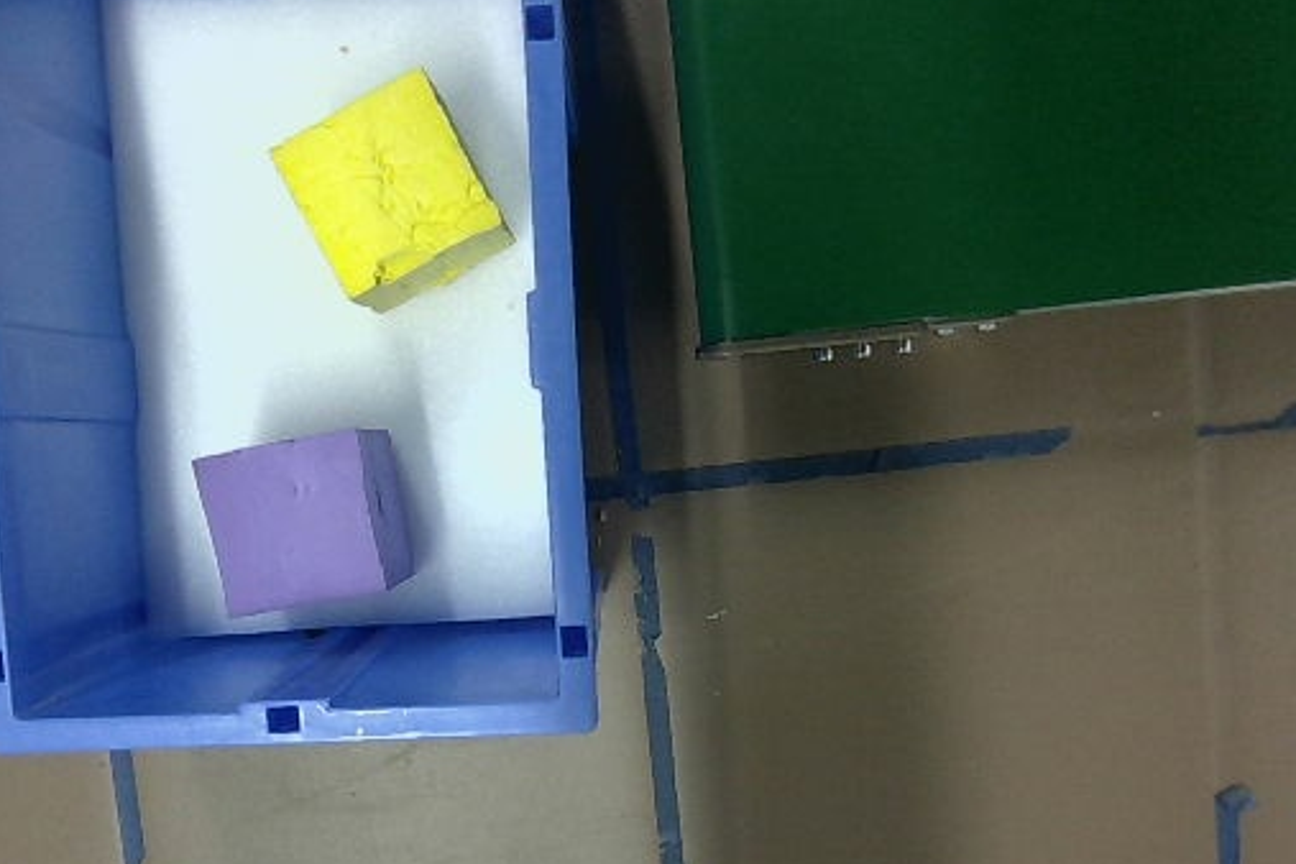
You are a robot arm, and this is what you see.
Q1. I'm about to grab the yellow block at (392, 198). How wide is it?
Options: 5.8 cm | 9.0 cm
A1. 5.8 cm

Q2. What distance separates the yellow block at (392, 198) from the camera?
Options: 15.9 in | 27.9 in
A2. 15.9 in

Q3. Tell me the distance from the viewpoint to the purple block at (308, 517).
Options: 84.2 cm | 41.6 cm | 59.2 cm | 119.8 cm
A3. 41.6 cm

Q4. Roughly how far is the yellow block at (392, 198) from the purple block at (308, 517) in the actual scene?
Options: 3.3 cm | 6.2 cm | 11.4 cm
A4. 11.4 cm

